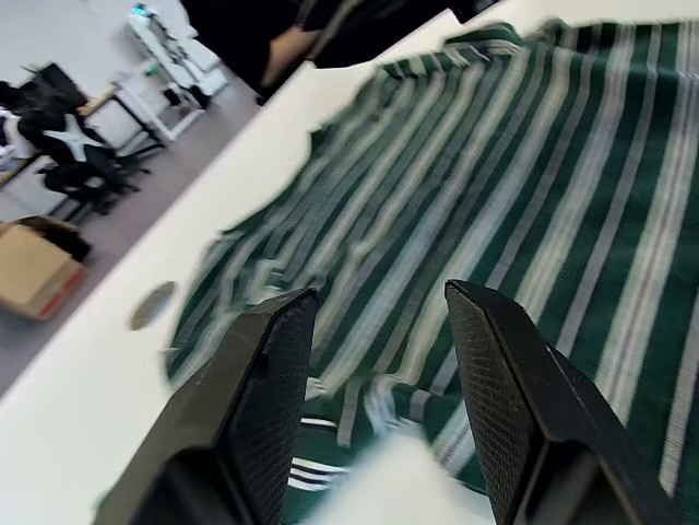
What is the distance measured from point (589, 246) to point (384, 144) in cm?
22.7

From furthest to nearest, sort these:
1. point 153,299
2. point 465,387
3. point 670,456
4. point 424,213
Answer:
point 153,299
point 424,213
point 670,456
point 465,387

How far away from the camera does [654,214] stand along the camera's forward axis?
18.0cm

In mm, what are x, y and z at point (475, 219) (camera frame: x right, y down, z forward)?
(82, -44, 233)

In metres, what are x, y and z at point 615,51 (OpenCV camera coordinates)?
(0.207, -0.185, 0.264)

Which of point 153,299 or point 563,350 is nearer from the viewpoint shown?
point 563,350

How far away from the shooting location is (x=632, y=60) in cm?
25.1

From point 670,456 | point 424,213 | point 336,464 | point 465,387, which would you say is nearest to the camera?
point 465,387

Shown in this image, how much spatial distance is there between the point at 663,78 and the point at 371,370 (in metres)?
0.283

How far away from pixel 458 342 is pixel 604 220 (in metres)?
0.159

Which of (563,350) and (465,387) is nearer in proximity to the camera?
(465,387)

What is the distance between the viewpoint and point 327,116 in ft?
1.470

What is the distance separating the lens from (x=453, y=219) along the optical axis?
242mm

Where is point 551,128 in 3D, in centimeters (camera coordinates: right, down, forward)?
(14.6, -11.6, 25.3)

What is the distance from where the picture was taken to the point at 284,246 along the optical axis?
1.038ft

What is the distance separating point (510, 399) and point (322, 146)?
1.316 ft

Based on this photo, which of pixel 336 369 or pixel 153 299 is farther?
pixel 153 299

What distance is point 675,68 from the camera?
0.231 m

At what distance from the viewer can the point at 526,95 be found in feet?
0.929

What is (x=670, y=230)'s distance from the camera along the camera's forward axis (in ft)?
0.565

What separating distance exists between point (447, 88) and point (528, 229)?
224mm

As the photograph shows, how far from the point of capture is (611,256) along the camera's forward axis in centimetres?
17.8

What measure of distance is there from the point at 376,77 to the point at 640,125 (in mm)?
321
